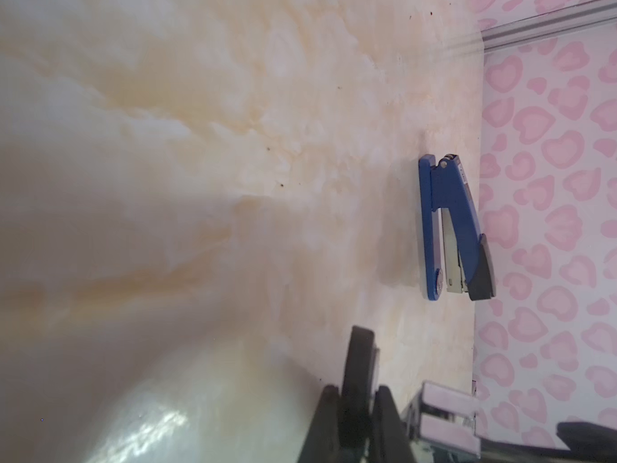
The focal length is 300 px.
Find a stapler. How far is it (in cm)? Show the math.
Location: (446, 196)
Edges: (451, 154), (460, 292)
Apparent size = √((460 - 451)² + (292 - 154)²) = 138 px
Real size ≈ 13.8 cm
Distance from the camera = focal length · real size / apparent size = 300 · 13.8 / 138 = 30.0 cm
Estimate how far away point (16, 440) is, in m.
0.07
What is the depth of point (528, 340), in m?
0.67
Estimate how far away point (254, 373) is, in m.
0.12
